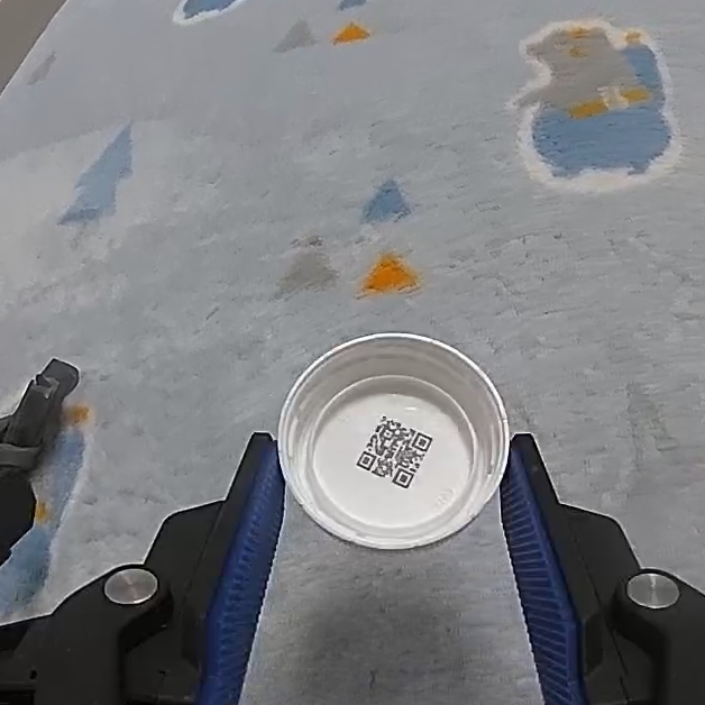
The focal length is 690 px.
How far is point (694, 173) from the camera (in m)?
0.19
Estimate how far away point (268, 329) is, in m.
0.20
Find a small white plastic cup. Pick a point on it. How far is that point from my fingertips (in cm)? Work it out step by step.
Where the fingertips would meet: pixel (397, 492), depth ≈ 12.9 cm
Small white plastic cup: pixel (395, 433), depth ≈ 12.8 cm
Forward = object depth − fingertip depth = 12.8 − 12.9 = -0.1 cm
Right of the fingertips ≈ 0.0 cm
Down from the fingertips ≈ -1.2 cm
Straight-line distance = √(forward² + right² + down²) = √((-0.1)² + 0.0² + (-1.2)²) = 1.2 cm
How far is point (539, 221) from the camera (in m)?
0.20
